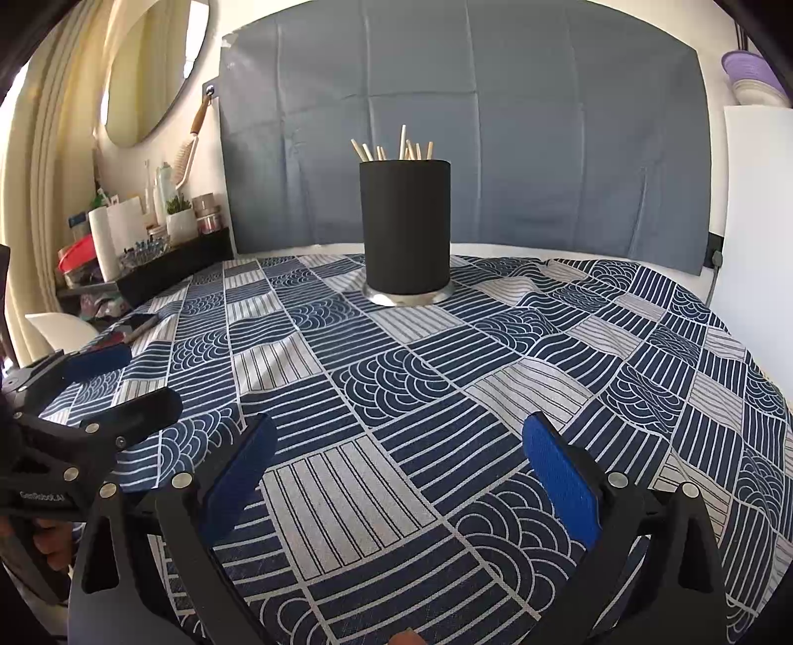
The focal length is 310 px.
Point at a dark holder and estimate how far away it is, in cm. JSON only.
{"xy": [406, 198], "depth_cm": 29.8}
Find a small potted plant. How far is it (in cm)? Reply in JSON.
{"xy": [180, 223], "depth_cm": 53.9}
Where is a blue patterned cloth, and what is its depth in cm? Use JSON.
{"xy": [400, 507], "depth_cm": 13.7}
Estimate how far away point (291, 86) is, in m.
0.46
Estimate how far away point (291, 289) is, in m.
0.42
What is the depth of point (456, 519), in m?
0.13
